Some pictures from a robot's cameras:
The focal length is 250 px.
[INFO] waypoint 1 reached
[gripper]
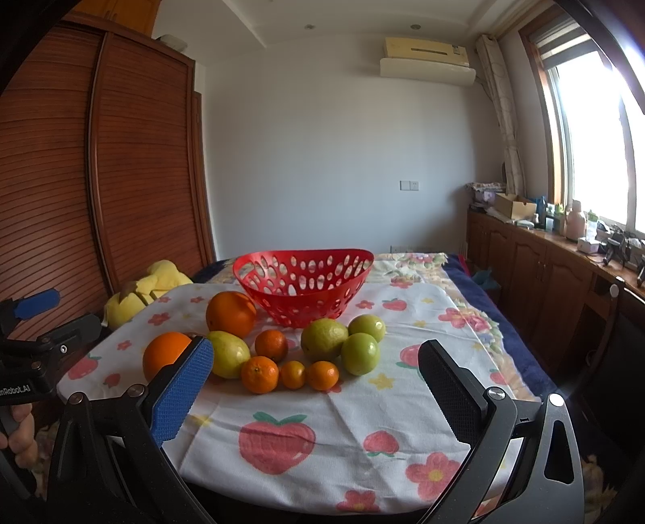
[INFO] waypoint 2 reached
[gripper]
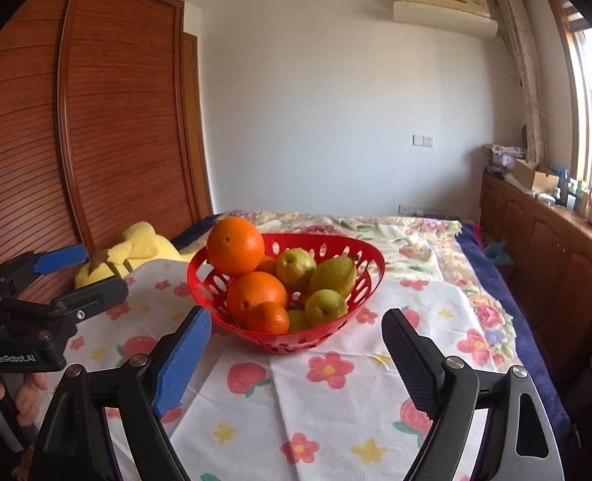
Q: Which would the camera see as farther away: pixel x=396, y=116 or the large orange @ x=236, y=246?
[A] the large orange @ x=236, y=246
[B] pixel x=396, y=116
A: B
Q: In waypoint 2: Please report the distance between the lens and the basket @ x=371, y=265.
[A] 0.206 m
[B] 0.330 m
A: B
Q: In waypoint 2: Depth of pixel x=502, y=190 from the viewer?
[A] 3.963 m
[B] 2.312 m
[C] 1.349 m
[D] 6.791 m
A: C
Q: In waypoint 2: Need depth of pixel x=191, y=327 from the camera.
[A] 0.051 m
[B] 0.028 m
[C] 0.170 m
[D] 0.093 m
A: D
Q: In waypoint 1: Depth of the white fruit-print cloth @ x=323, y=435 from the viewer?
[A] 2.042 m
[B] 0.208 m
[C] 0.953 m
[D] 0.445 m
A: B
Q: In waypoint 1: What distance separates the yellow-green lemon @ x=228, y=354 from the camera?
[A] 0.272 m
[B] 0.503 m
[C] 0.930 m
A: A
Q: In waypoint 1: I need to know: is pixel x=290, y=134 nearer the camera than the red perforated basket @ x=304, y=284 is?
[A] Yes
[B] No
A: B
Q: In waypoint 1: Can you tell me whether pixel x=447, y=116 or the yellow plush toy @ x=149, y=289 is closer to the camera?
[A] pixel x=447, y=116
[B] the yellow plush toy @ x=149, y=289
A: B
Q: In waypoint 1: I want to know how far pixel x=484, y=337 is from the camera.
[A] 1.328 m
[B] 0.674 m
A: B
